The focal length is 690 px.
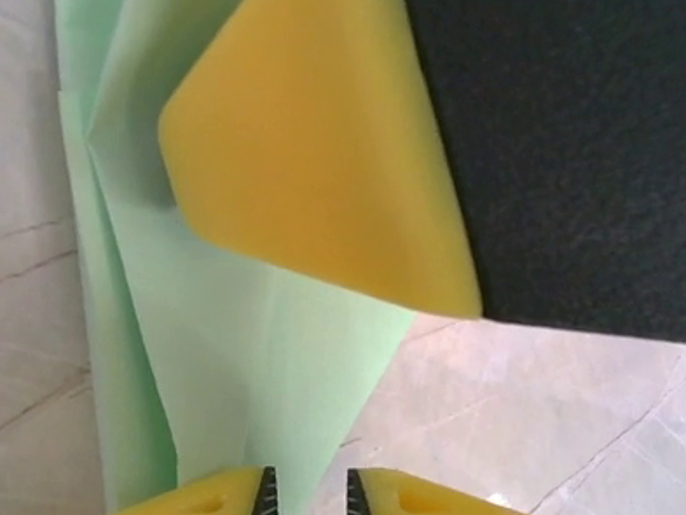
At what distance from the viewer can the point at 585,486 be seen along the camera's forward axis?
6.32 inches

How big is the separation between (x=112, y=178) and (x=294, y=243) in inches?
1.26

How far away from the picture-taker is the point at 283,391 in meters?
0.104

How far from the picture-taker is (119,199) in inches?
3.34

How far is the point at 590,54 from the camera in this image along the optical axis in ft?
0.153

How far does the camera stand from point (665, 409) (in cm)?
18.3

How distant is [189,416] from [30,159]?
40 mm

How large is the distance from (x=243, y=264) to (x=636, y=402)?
0.394 feet

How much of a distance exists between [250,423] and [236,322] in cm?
1.5

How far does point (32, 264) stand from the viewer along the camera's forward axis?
0.079m

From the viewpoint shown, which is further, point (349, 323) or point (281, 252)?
point (349, 323)

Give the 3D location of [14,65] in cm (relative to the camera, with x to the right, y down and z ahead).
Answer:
(-3.8, -2.2, 7.6)

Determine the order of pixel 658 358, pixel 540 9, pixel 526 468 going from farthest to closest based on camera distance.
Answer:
1. pixel 658 358
2. pixel 526 468
3. pixel 540 9

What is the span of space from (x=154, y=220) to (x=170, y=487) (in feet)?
0.120

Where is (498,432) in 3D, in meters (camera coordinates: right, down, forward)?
(0.031, 0.035, 0.138)

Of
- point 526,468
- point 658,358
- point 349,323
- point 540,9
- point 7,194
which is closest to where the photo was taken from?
point 540,9

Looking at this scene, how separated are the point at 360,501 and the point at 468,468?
0.056 meters

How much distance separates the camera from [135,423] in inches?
3.49

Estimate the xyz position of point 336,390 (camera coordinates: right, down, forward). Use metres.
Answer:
(-0.001, 0.021, 0.110)

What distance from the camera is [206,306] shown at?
0.094 m

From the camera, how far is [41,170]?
0.079m

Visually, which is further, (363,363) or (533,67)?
(363,363)

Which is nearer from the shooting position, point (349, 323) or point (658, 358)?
point (349, 323)
